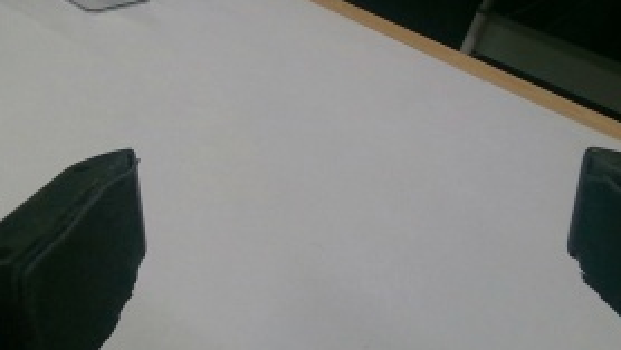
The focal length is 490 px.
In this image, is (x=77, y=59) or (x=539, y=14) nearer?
(x=77, y=59)

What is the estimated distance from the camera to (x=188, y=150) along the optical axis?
25.6cm

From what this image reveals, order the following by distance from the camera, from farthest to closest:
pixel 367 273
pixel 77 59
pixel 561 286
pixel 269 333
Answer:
pixel 77 59 > pixel 561 286 > pixel 367 273 > pixel 269 333

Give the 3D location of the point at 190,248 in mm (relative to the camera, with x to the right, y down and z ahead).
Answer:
(-50, 31, 207)

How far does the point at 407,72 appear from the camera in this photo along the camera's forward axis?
0.40m

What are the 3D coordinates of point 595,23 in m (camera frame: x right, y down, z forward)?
(0.891, -0.475, 1.477)

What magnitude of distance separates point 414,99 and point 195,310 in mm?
239

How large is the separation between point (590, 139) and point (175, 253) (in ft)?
1.09

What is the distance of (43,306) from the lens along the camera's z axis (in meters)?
0.06

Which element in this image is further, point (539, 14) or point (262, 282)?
point (539, 14)

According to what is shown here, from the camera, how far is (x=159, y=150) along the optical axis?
0.25 m

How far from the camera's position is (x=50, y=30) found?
31.6cm

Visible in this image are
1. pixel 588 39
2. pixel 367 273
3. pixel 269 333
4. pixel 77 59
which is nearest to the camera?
pixel 269 333

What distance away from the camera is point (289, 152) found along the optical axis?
27.5cm

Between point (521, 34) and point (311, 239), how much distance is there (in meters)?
1.62

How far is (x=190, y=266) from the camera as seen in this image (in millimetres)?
201

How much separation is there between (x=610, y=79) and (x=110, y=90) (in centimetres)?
167.7

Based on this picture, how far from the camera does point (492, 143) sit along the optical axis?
1.103ft

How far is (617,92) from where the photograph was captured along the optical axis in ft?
5.06

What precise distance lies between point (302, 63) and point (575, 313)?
23.9cm

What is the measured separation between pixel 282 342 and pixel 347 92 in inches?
8.05

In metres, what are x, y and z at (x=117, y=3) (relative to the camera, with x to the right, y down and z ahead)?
(-0.148, -0.132, 0.363)

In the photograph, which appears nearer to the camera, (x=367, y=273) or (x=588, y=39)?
(x=367, y=273)
